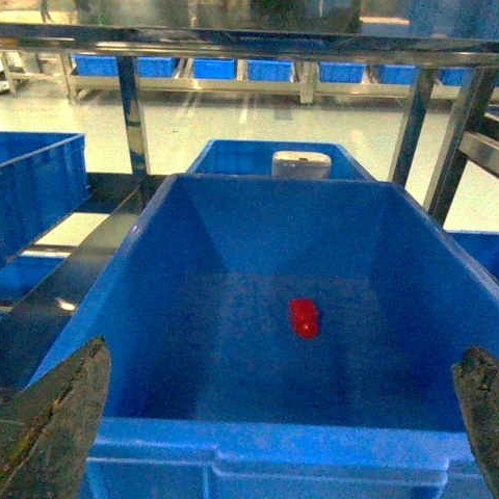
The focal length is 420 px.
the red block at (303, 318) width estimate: 3.8 cm
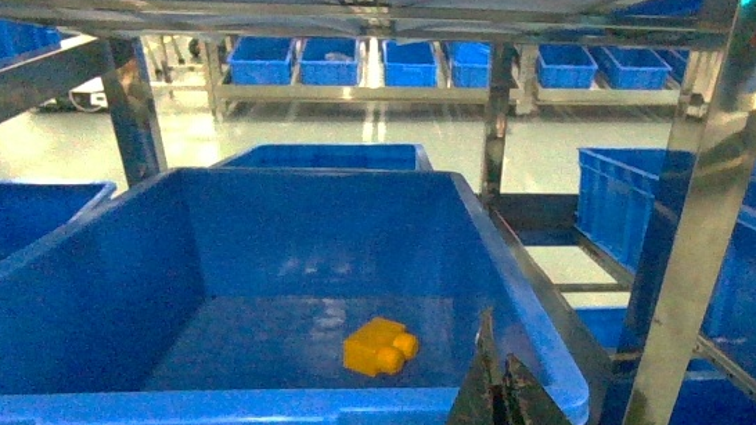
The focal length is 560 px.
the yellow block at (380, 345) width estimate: 6.6 cm
